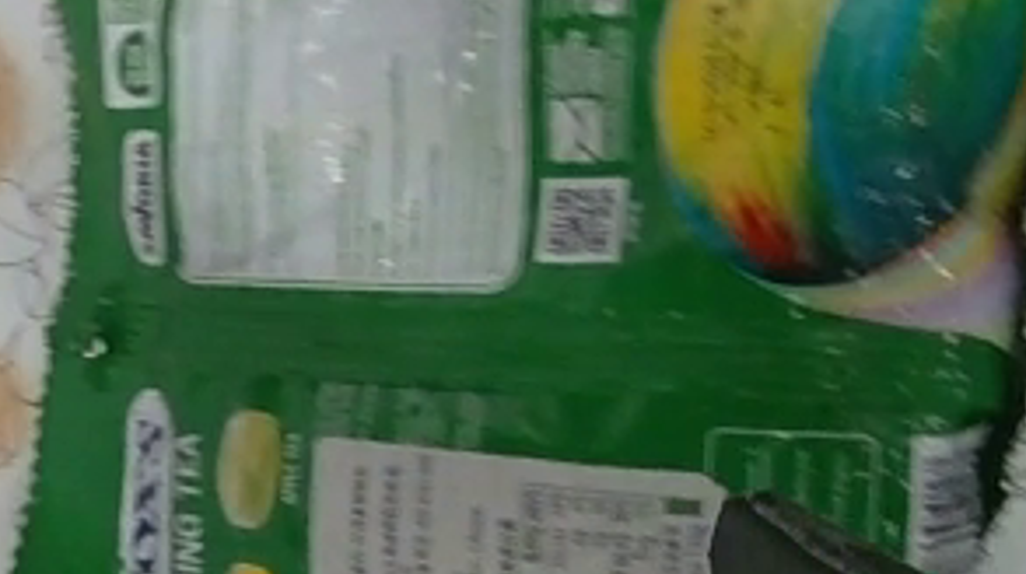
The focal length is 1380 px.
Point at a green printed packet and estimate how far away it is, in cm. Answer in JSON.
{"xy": [513, 239], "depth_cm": 19.2}
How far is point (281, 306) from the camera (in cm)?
20.8
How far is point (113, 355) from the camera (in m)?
0.233
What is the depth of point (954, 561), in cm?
18.1
